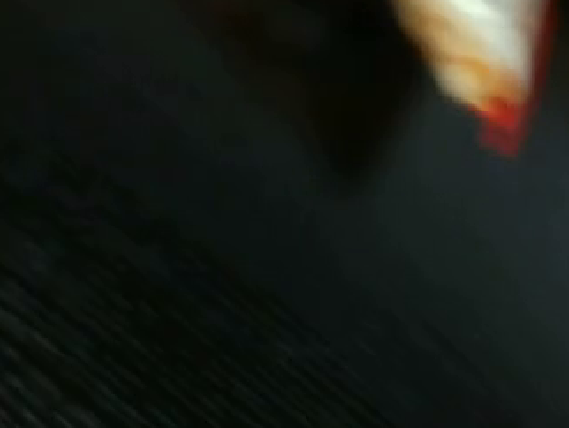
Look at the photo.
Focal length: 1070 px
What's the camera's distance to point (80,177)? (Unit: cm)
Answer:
35.8cm.
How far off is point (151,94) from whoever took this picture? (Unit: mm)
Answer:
368mm.
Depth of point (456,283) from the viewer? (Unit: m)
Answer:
0.394m.
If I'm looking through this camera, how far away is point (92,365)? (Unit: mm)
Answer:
352mm.
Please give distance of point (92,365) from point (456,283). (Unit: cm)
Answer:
13.6cm.
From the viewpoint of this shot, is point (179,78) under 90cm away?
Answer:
Yes.
